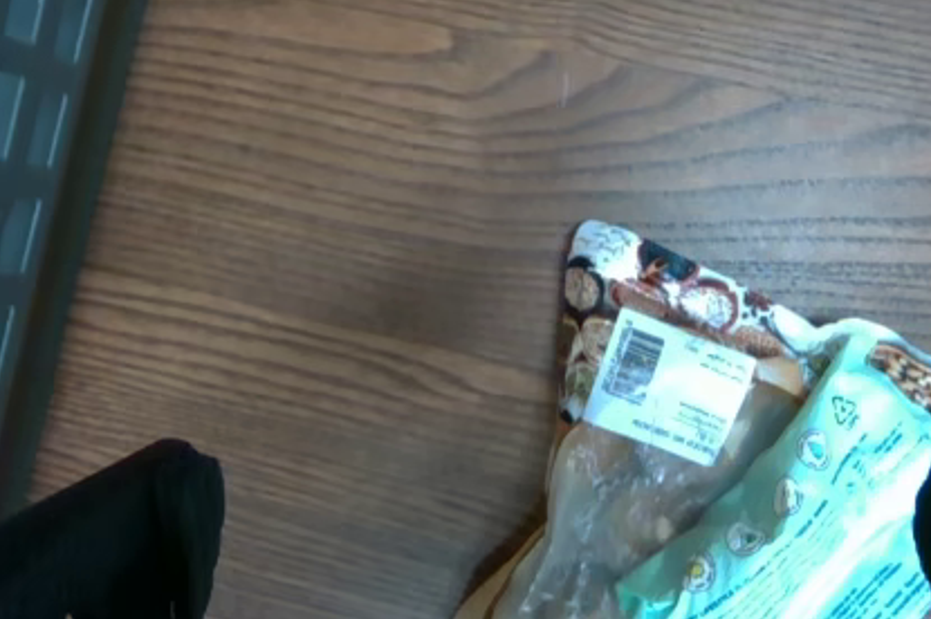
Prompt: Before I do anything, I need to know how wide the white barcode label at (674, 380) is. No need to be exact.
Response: About 48 mm.

